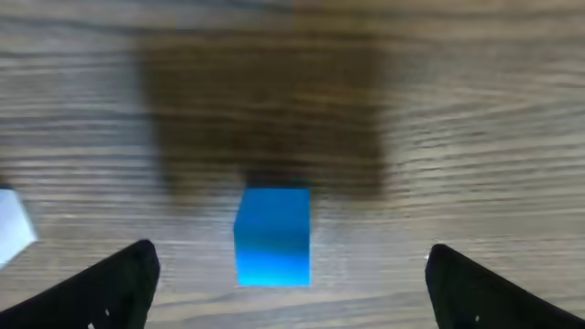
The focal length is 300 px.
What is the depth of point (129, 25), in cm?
9.7
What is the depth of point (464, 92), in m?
0.104
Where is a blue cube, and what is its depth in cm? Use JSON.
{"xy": [272, 237], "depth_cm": 9.9}
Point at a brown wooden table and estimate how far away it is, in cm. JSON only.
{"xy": [457, 137], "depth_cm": 11.0}
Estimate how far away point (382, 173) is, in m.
0.117
